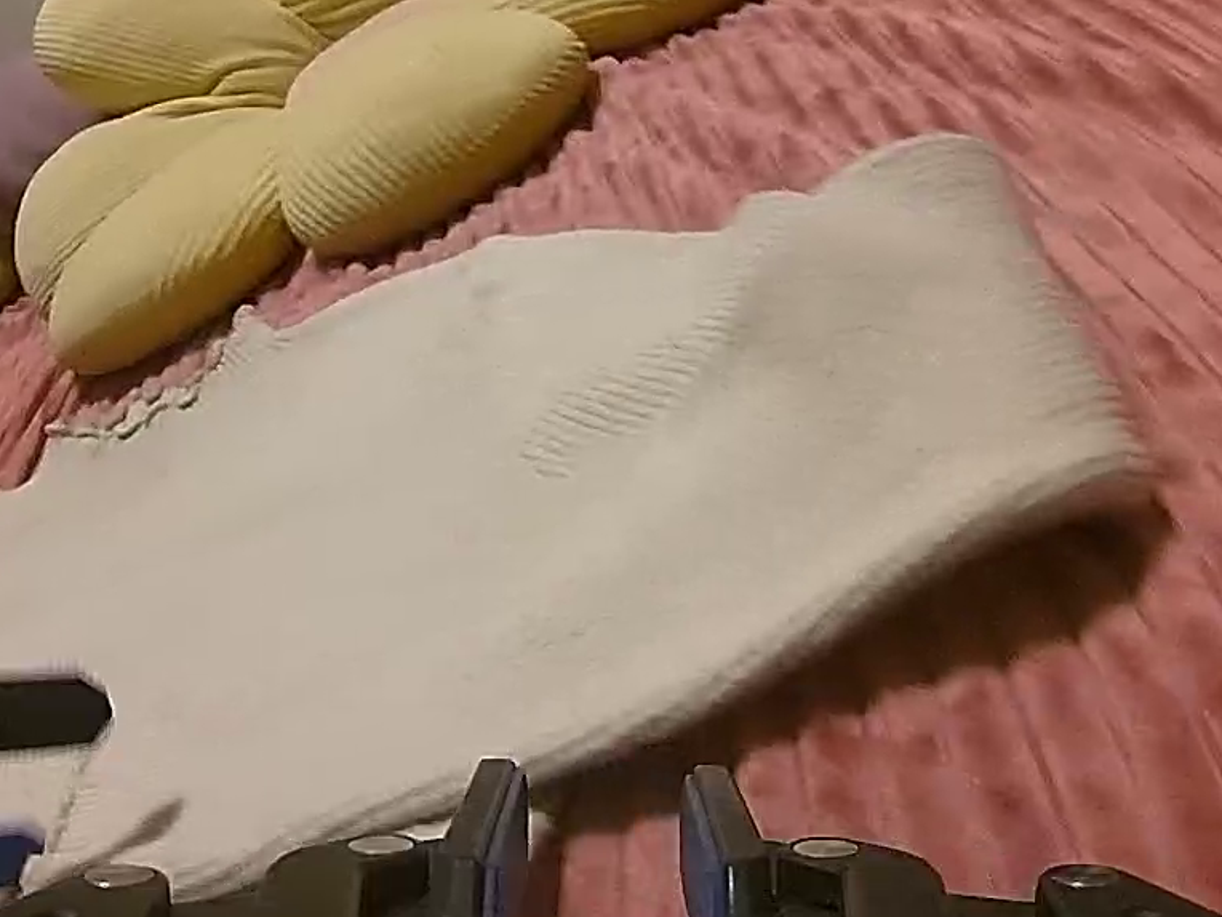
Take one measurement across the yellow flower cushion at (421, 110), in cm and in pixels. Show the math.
True size: about 14.6 cm
Endpoints: (281, 200), (559, 23)
Size in the image = sqrt((559 - 281)^2 + (200 - 23)^2) = 330 px
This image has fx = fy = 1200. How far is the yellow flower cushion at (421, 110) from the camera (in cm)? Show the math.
Depth = focal length * true size / size in the image = 1200 * 14.6 / 330 = 53.1 cm
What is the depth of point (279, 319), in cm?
52.0
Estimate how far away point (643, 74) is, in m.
0.492
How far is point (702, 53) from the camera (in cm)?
48.7
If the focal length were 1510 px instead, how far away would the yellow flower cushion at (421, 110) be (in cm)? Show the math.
Depth = focal length * true size / size in the image = 1510 * 14.6 / 330 = 66.8 cm
